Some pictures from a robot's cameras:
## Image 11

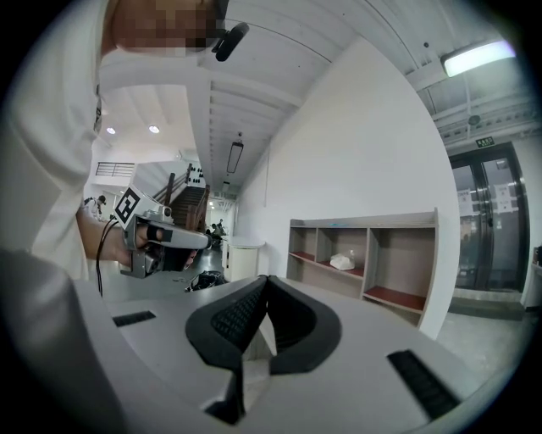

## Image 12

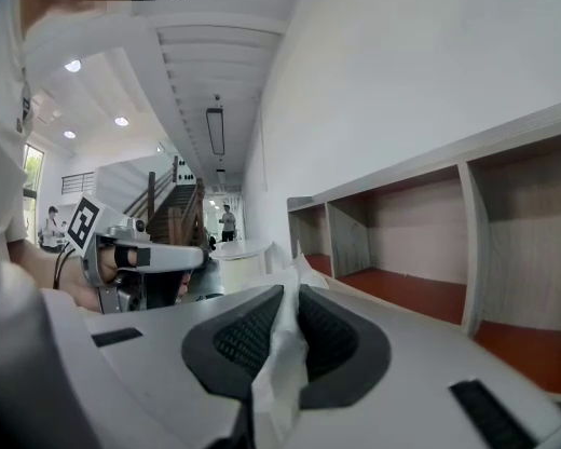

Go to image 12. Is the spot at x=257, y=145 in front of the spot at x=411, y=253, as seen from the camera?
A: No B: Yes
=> A
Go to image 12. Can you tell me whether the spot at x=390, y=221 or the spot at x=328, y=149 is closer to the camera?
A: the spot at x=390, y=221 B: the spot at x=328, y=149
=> A
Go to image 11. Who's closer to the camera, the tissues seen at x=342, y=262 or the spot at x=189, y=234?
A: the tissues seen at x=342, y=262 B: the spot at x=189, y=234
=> B
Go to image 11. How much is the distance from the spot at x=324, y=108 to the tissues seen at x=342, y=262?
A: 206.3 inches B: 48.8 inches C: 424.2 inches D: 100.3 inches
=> B
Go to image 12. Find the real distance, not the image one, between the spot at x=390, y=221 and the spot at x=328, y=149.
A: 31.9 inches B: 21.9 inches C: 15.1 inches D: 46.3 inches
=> C
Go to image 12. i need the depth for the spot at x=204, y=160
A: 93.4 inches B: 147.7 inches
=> B
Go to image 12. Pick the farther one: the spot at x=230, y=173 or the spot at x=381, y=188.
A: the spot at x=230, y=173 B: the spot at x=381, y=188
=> A
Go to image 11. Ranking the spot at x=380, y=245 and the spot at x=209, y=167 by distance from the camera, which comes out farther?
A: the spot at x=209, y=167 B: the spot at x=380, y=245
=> A
